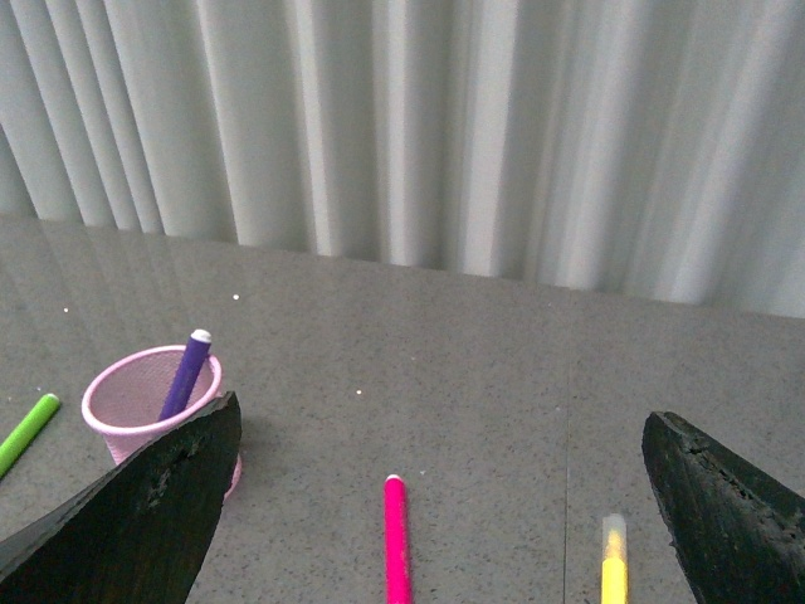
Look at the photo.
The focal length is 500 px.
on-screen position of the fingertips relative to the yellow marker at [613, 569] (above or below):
above
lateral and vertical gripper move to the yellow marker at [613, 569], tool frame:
right by 5.0 inches, down by 9.2 inches
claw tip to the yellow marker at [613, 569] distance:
11.4 inches
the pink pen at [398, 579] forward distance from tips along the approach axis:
4.3 inches
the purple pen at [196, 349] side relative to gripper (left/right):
left
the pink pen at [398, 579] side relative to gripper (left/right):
left
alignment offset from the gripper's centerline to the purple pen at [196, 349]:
left by 6.0 inches, down by 5.1 inches
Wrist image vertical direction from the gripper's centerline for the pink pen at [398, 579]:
down
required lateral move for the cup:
left
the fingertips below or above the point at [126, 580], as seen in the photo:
above
